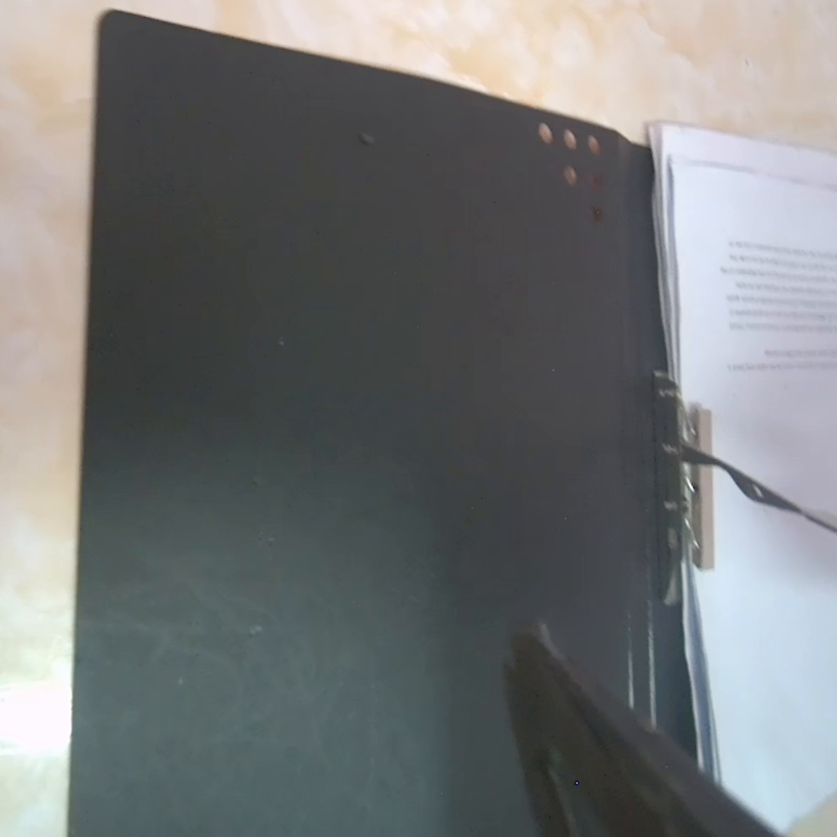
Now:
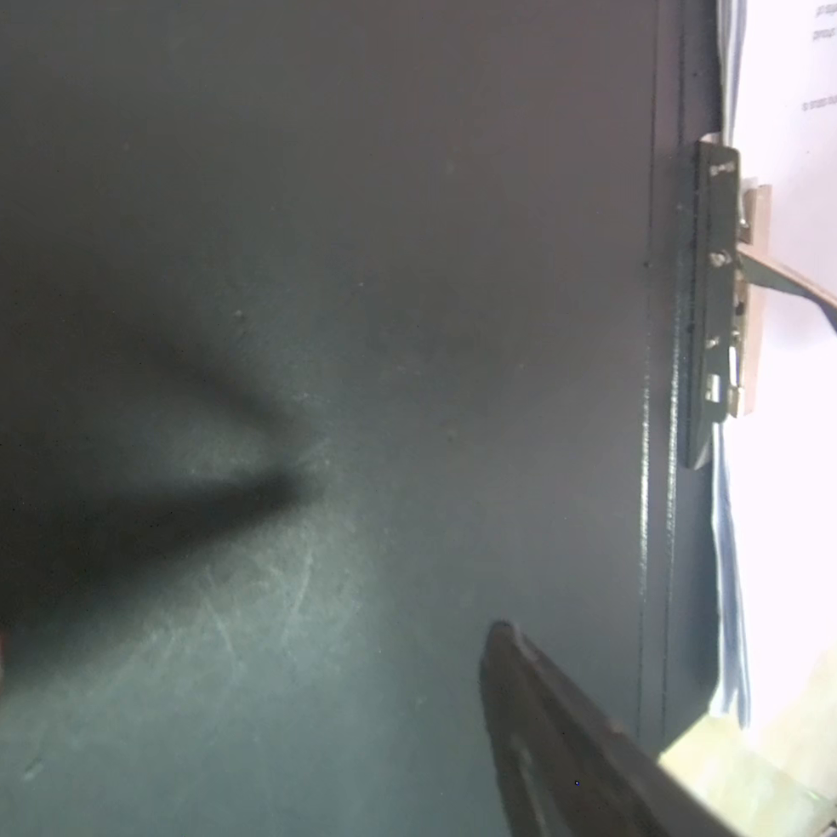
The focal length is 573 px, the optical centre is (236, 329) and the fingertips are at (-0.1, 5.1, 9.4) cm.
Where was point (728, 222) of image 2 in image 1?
[674, 425]
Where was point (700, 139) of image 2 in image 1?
[652, 374]
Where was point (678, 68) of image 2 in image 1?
[636, 331]
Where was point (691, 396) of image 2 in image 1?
[658, 545]
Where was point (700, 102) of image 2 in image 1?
[652, 354]
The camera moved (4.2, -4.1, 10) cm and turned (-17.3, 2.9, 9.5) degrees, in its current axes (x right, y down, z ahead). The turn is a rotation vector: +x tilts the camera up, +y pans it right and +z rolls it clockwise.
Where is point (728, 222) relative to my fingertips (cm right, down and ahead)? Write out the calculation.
In image 1: (674, 425)
Lens distortion: small
Corrected for the turn = (674, 425) rotated by (17.3, -2.9, -9.5) degrees = (631, 181)
Parallax in x = 631 - 728 = -97 px
Pixels from centre = 631 - 236 = 395 px
Depth = (focal length * move right - pixels from centre * move ahead) / parallax = (573 * 4.2 - 395 * 10) / (-97) = (2406.6 - 3950) / (-97) = -1543.4 / (-97) = 15.9 cm
Right of the camera: about 13.7 cm
Down from the camera: about -2.8 cm
From the fingertips = (right, down, depth) - fingertips = (13.7, -2.8, 15.9) - (-0.1, 5.1, 9.4) = (13.8, -7.9, 6.5) cm
Would the fingertips close on that exact spot? no
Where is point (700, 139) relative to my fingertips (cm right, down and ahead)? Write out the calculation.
In image 1: (652, 374)
Lens distortion: small
Corrected for the turn = (652, 374) rotated by (17.3, -2.9, -9.5) degrees = (612, 133)
Parallax in x = 612 - 700 = -88 px
Pixels from centre = 612 - 236 = 376 px
Depth = (focal length * move right - pixels from centre * move ahead) / parallax = (573 * 4.2 - 376 * 10) / (-88) = (2406.6 - 3760) / (-88) = -1353.4 / (-88) = 15.4 cm
Right of the camera: about 12.6 cm
Down from the camera: about -4.7 cm
From the fingertips = (right, down, depth) - fingertips = (12.6, -4.7, 15.4) - (-0.1, 5.1, 9.4) = (12.7, -9.8, 6.0) cm
Would the fingertips close on that exact spot? no
